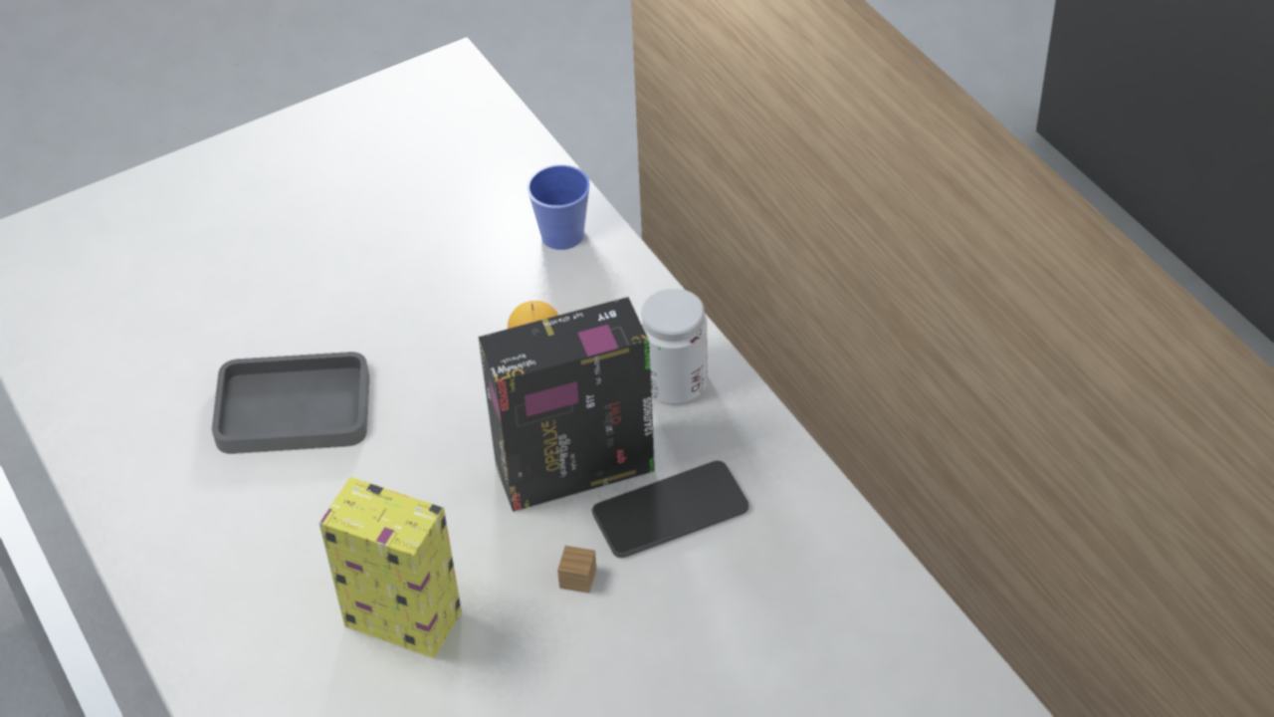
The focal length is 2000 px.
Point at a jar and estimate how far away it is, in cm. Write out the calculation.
Position in the image: (676, 345)
Edges: (668, 289), (686, 400)
Span in the image = sqrt((686 - 668)^2 + (400 - 289)^2) = 112 px
True span: about 12.4 cm
Depth = focal length * true span / span in the image = 2000 * 12.4 / 112 = 221.4 cm
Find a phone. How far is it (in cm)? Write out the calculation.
Position in the image: (670, 509)
Edges: (602, 533), (737, 483)
Span in the image = sqrt((737 - 602)^2 + (533 - 483)^2) = 144 px
True span: about 15.0 cm
Depth = focal length * true span / span in the image = 2000 * 15.0 / 144 = 208.3 cm
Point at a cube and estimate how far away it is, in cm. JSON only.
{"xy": [576, 569], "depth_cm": 197.4}
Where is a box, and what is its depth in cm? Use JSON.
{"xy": [391, 566], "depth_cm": 185.2}
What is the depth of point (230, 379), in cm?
219.7
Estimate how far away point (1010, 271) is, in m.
2.12
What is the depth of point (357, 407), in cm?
216.3
